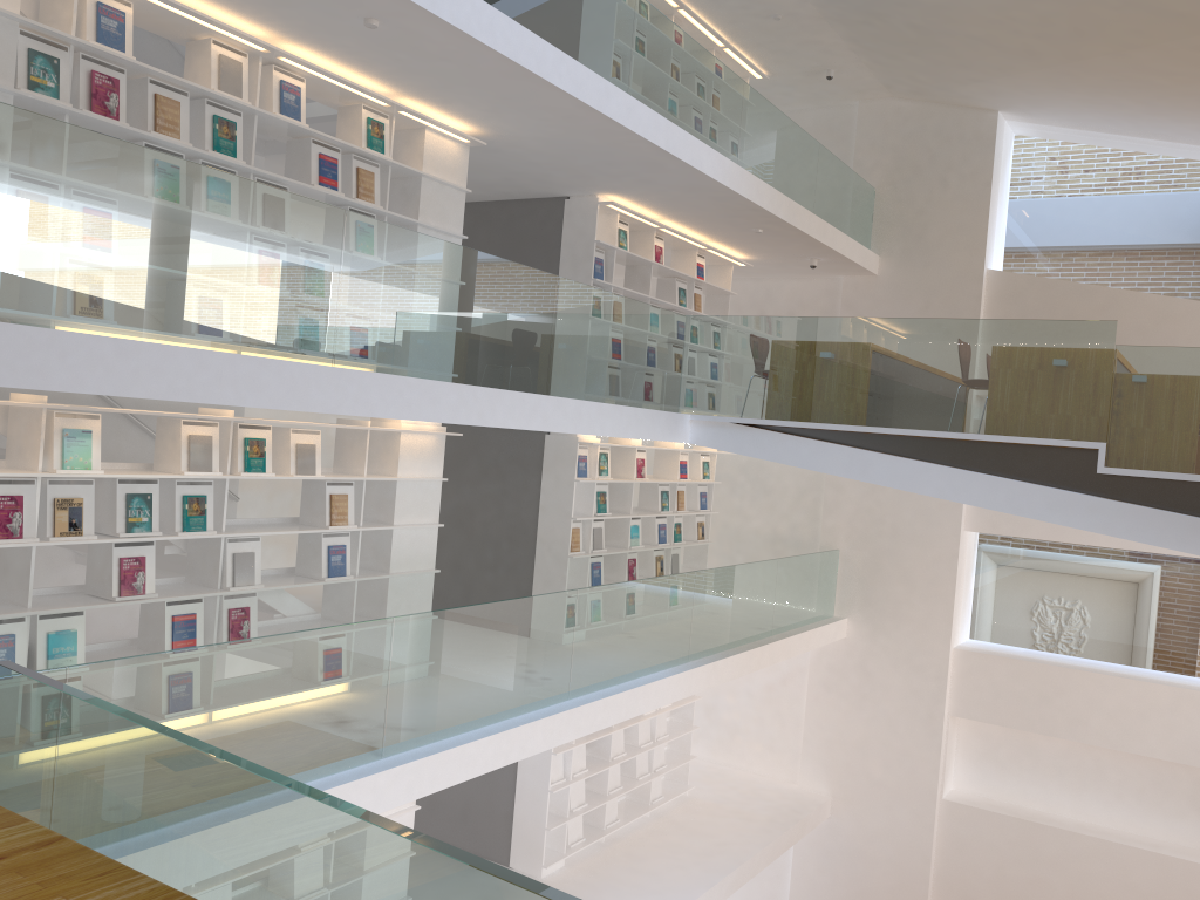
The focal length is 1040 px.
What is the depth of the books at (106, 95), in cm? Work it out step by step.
Opposite edges: (105, 74), (105, 116)
Real size ≈ 20.8 cm
Size in pixels = 116 - 74 = 42 px
Depth = focal length * real size / size in pixels = 1040 * 20.8 / 42 = 515.0 cm
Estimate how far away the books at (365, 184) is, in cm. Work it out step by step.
Opposite edges: (366, 168), (366, 201)
Real size ≈ 20.9 cm
Size in pixels = 201 - 168 = 33 px
Depth = focal length * real size / size in pixels = 1040 * 20.9 / 33 = 658.7 cm
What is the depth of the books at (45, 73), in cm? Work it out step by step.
Opposite edges: (29, 48), (58, 99)
Real size ≈ 27.2 cm
Size in pixels = sqrt((58 - 29)^2 + (99 - 48)^2) = 59 px
Depth = focal length * real size / size in pixels = 1040 * 27.2 / 59 = 479.5 cm
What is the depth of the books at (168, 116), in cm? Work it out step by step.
Opposite edges: (155, 93), (180, 138)
Real size ≈ 26.7 cm
Size in pixels = sqrt((180 - 155)^2 + (138 - 93)^2) = 51 px
Depth = focal length * real size / size in pixels = 1040 * 26.7 / 51 = 544.5 cm
